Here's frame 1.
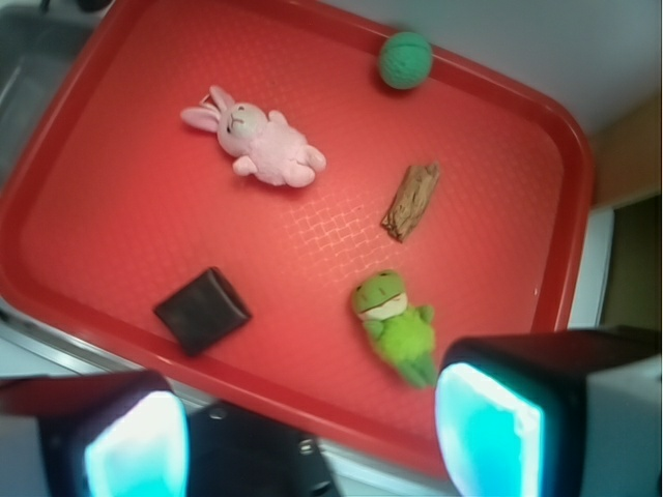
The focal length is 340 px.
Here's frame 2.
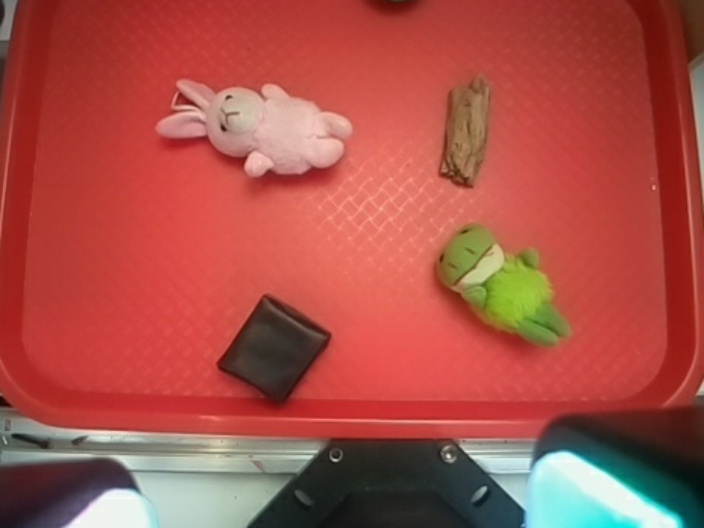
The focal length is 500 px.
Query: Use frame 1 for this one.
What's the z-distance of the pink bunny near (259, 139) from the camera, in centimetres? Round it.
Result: 25 centimeters
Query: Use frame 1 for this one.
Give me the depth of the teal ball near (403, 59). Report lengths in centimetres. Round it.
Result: 27 centimeters
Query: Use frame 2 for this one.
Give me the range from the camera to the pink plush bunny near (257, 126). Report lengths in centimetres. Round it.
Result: 30 centimeters
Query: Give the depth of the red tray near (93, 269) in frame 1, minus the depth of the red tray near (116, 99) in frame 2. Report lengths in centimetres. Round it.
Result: -7 centimeters
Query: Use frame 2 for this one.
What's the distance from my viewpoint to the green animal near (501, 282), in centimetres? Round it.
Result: 28 centimeters
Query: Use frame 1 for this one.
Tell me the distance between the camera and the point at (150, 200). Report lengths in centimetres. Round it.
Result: 26 centimeters
